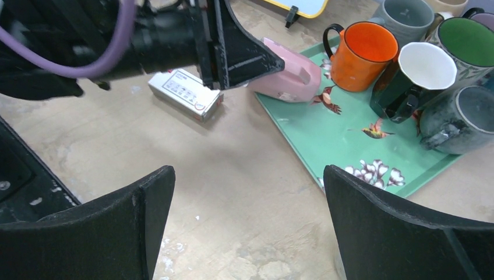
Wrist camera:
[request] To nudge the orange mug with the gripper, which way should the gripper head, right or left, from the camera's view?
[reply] right
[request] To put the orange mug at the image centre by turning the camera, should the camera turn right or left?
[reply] right
